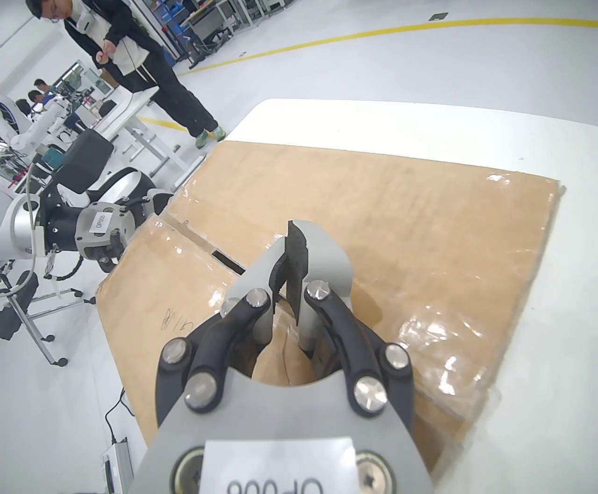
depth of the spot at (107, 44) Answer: 1322 mm
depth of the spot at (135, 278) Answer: 202 mm
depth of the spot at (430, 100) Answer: 1206 mm
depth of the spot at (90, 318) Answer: 1630 mm
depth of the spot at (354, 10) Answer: 2262 mm
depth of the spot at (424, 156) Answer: 326 mm
